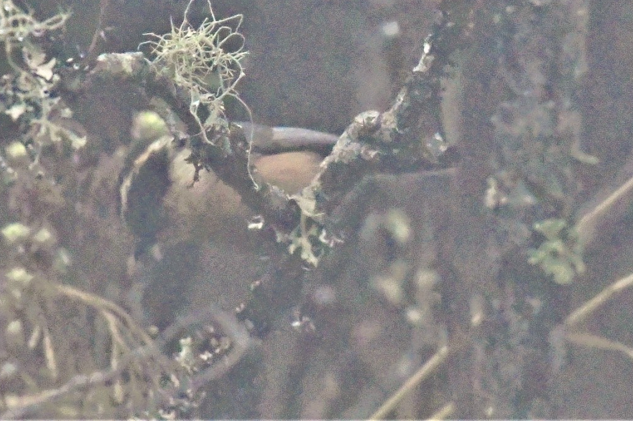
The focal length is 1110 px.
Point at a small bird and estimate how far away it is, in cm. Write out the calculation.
Location: (202, 215)
Endpoints: (140, 284), (283, 128)
Span in the image = √((283 - 140)² + (284 - 128)²) = 212 px
Actual span ≈ 7.2 cm
Distance = focal length · actual span / span in the image = 1110 · 7.2 / 212 = 37.7 cm
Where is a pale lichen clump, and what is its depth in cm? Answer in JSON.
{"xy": [10, 83], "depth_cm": 33.5}
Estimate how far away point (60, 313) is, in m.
0.430
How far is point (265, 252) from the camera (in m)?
0.361
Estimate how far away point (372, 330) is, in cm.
47.5
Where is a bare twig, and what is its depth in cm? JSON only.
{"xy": [103, 5], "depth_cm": 34.8}
